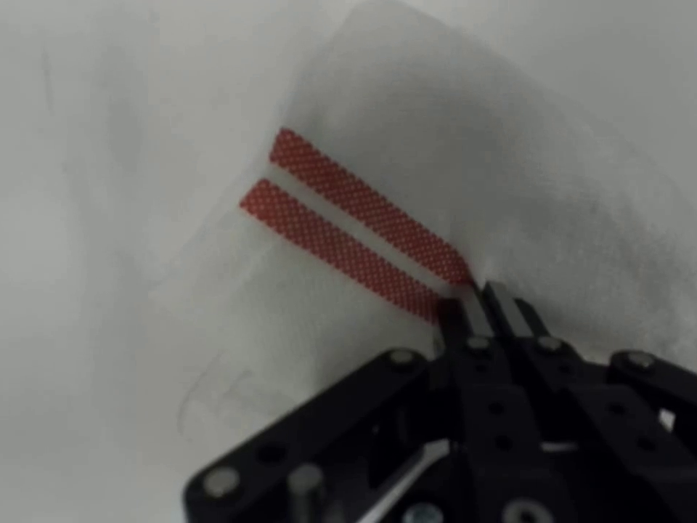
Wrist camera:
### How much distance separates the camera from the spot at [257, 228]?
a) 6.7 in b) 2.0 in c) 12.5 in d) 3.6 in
a

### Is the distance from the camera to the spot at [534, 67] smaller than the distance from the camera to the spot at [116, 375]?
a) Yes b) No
a

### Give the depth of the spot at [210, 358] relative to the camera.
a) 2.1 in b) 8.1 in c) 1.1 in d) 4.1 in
b

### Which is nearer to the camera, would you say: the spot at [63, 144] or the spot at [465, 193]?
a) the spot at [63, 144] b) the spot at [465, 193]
b

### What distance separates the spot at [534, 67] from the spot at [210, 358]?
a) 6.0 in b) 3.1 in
a

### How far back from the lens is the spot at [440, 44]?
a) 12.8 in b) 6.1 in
b

